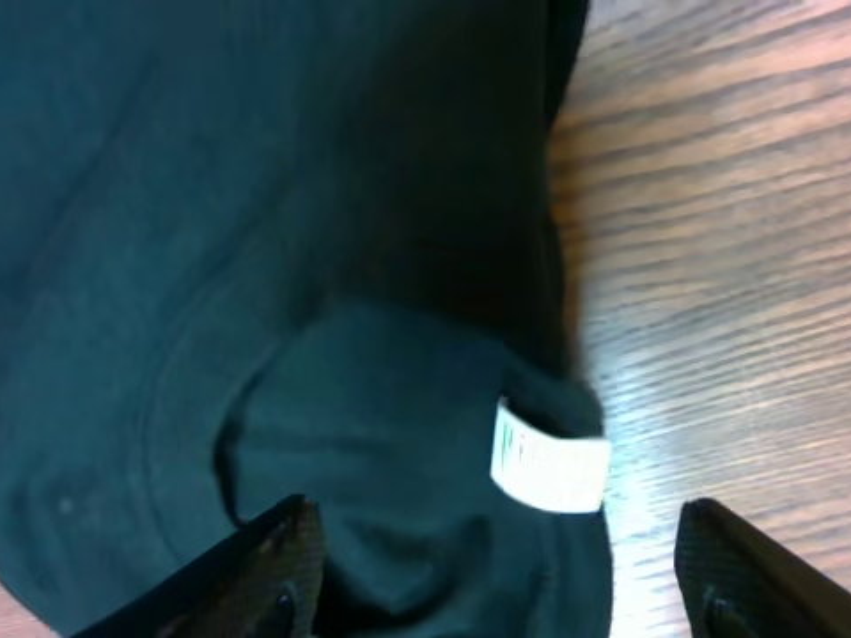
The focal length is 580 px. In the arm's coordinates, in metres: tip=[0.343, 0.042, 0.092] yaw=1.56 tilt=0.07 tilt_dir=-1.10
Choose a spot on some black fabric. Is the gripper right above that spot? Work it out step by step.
Black fabric: at (249, 277)
Going straight down, the gripper lands at: (516, 317)
Error right in the picture ~ -0.081 m
Error up in the picture ~ 0.007 m
Picture right, in the arm's axes = (cos(yaw), sin(yaw)) = (cos(1.56), sin(1.56)) = (0.011, 1.000)
Picture up, in the arm's axes = (-sin(yaw), cos(yaw)) = (-1.000, 0.011)
Move = error right * picture right + error up * picture up = -0.081 * (0.011, 1.000) + 0.007 * (-1.000, 0.011) = (-0.008, -0.081) m
New position = tip + move = (0.343, 0.042) + (-0.008, -0.081) = (0.335, -0.039) m
Length of the move = sqrt((-0.008)**2 + (-0.081)**2) = 0.081 m
Lined up (within 0.02 m)? 0.081 >= 0.02, so no
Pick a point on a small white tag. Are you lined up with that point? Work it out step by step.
Small white tag: at (548, 470)
Going straight down, the gripper lands at: (516, 317)
Error right in the picture ~ 0.010 m
Error up in the picture ~ -0.026 m
Picture right, in the arm's axes = (cos(yaw), sin(yaw)) = (cos(1.56), sin(1.56)) = (0.011, 1.000)
Picture up, in the arm's axes = (-sin(yaw), cos(yaw)) = (-1.000, 0.011)
Move = error right * picture right + error up * picture up = 0.010 * (0.011, 1.000) + (-0.026) * (-1.000, 0.011) = (0.026, 0.010) m
New position = tip + move = (0.343, 0.042) + (0.026, 0.010) = (0.369, 0.052) m
Length of the move = sqrt(0.026**2 + 0.010**2) = 0.028 m
Lined up (within 0.02 m)? 0.028 >= 0.02, so no
